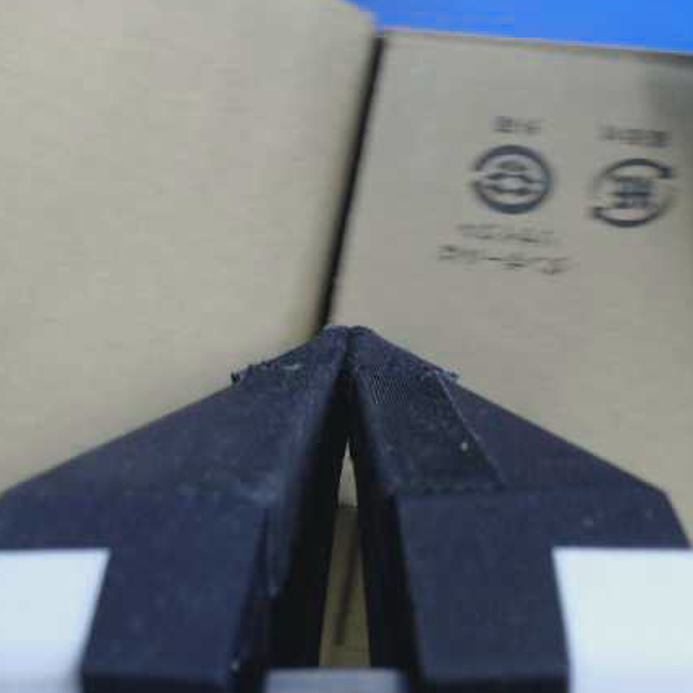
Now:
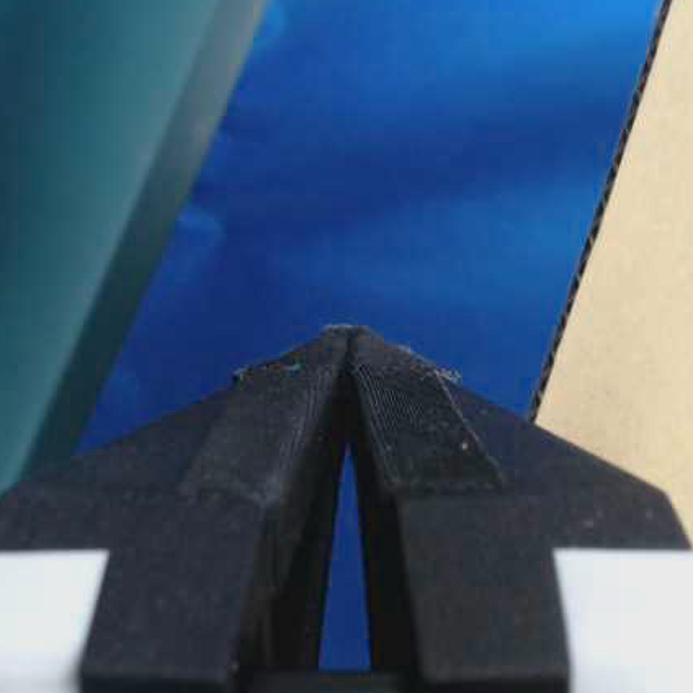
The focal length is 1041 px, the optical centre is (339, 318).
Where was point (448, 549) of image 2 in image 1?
on the gripper
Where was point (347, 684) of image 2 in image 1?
on the gripper
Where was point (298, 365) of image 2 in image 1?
on the gripper
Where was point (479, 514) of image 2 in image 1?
on the gripper
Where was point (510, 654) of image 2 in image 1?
on the gripper
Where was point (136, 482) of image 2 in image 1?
on the gripper
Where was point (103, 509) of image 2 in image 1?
on the gripper
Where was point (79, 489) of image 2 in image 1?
on the gripper
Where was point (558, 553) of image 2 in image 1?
on the gripper
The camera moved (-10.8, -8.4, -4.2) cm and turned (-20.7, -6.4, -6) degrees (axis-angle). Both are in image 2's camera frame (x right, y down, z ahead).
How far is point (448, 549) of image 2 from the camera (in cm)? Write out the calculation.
Match in image 1: it moves with the camera, so can't triangulate
Estimated depth: about 7.1 cm
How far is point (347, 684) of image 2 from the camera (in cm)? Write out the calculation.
Match in image 1: it moves with the camera, so can't triangulate
Estimated depth: about 7.1 cm
